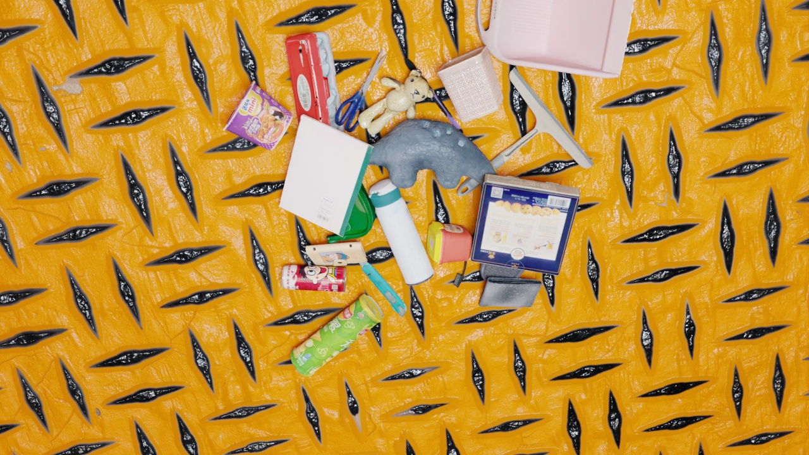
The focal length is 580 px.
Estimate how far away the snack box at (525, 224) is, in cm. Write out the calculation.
Edges: (477, 216), (570, 233)
Physical span across the view ≈ 18.4 cm
Span in pixels = √((570 - 477)² + (233 - 216)²) = 95 px
Distance = focal length × physical span / span in pixels = 580 × 18.4 / 95 = 112.3 cm
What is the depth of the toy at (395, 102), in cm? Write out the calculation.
Edges: (357, 121), (431, 88)
Physical span across the view ≈ 15.7 cm
Span in pixels = √((431 - 357)² + (121 - 88)²) = 81 px
Distance = focal length × physical span / span in pixels = 580 × 15.7 / 81 = 112.4 cm
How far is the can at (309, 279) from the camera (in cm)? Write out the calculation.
Edges: (282, 276), (345, 279)
Physical span across the view ≈ 13.6 cm
Span in pixels = √((345 - 282)² + (279 - 276)²) = 63 px
Distance = focal length × physical span / span in pixels = 580 × 13.6 / 63 = 125.2 cm
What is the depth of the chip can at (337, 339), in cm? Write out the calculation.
Edges: (295, 368), (377, 303)
Physical span across the view ≈ 22.8 cm
Span in pixels = √((377 - 295)² + (368 - 303)²) = 105 px
Distance = focal length × physical span / span in pixels = 580 × 22.8 / 105 = 125.9 cm
